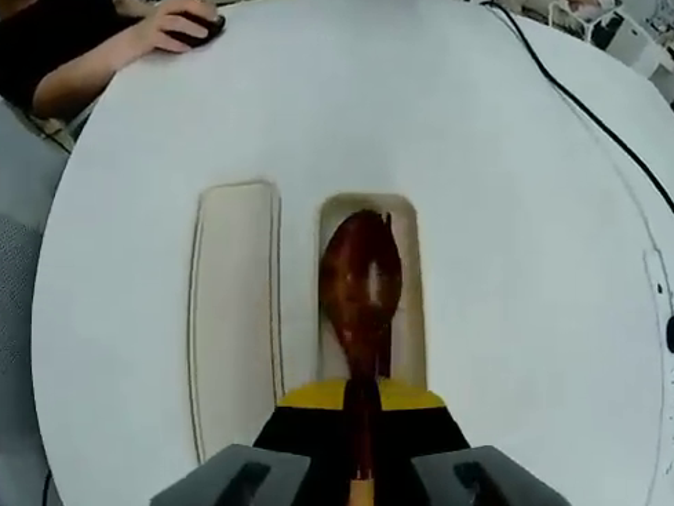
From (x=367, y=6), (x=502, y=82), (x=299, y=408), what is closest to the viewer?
(x=299, y=408)

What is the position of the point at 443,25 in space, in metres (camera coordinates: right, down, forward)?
(0.129, -0.288, 0.265)

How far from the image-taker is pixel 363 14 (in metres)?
0.270

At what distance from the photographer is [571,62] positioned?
263 millimetres

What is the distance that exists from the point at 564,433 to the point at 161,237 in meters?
0.297

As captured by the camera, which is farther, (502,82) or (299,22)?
(299,22)

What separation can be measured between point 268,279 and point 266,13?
35.8 centimetres

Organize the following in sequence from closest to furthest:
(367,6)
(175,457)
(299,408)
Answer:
(299,408), (175,457), (367,6)

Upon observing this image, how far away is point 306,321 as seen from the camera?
150 mm

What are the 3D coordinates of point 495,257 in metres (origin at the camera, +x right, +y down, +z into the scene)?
(0.097, 0.003, 0.160)

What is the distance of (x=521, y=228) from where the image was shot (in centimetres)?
16.7

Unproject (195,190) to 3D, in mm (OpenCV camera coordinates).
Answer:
(-98, -42, 181)

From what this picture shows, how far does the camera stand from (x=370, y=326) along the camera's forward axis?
0.125 m

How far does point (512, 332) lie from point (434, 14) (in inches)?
15.60

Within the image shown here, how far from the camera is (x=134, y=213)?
0.580 feet

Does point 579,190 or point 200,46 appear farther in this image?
point 200,46

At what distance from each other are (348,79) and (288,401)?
0.781 feet

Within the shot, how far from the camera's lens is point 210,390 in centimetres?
13.7

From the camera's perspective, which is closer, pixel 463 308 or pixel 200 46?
pixel 463 308

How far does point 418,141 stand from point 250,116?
0.427 ft

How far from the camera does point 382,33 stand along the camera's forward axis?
0.250 meters

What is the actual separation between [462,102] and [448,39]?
12.8 centimetres

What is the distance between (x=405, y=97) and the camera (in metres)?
0.208
